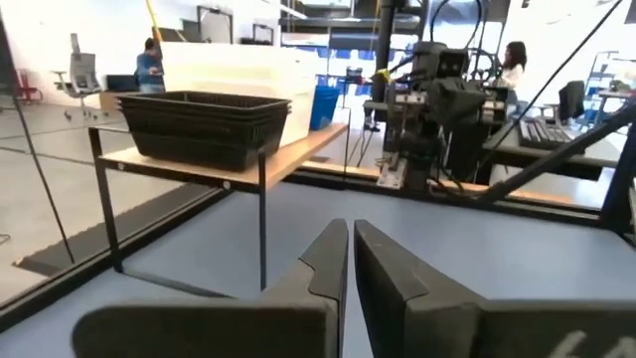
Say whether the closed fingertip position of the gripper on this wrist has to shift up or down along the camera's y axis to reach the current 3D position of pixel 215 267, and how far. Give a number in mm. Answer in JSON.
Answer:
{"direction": "down", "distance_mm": 94}

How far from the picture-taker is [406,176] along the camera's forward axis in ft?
2.311

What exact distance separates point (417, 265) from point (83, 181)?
3.710 metres

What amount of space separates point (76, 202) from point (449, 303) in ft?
10.617

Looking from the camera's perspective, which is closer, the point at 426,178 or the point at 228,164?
the point at 228,164

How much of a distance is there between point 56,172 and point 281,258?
3.781m

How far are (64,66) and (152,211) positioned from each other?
604.8 centimetres

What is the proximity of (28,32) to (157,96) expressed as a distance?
6.379 m

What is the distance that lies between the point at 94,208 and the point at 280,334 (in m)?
3.049

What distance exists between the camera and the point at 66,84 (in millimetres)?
5033

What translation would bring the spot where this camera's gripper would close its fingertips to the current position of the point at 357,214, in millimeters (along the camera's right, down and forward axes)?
(59, 42, 504)

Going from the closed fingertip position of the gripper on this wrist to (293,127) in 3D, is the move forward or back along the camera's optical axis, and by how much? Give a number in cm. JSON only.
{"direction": "forward", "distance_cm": 34.0}

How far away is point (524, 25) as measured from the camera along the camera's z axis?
9.433ft

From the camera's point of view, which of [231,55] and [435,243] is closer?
[231,55]

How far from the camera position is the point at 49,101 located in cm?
528.5

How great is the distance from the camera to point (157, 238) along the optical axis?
48.4 centimetres

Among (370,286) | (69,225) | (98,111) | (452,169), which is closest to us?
(370,286)

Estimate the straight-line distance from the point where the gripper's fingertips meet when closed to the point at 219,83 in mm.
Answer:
369

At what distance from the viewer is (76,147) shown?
4004mm

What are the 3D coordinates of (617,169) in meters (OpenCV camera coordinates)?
(0.552, -0.024, 0.592)

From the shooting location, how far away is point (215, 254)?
1.498 ft

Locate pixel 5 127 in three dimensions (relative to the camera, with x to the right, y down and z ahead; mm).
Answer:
(-4343, -751, 4389)

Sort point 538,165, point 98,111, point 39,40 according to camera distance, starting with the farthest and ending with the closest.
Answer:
point 98,111 > point 39,40 > point 538,165

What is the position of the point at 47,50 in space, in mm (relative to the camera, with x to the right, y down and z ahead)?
(-4158, -2007, 4836)

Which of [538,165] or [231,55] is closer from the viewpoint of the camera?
[231,55]

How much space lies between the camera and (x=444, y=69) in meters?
0.488

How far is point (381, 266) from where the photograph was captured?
0.238 ft
